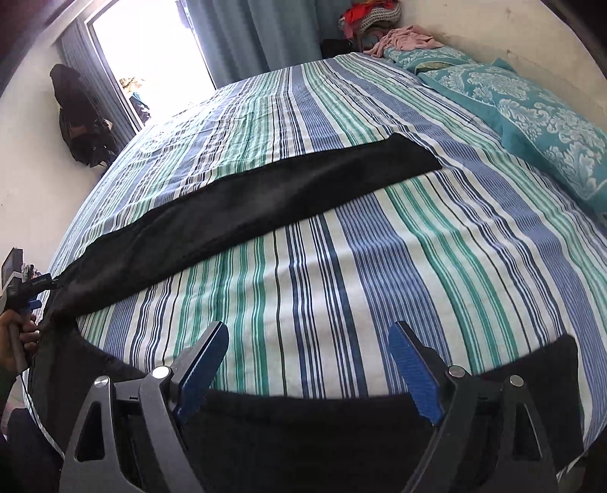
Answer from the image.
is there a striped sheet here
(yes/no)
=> Yes
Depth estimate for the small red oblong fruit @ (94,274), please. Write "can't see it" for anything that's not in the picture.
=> can't see it
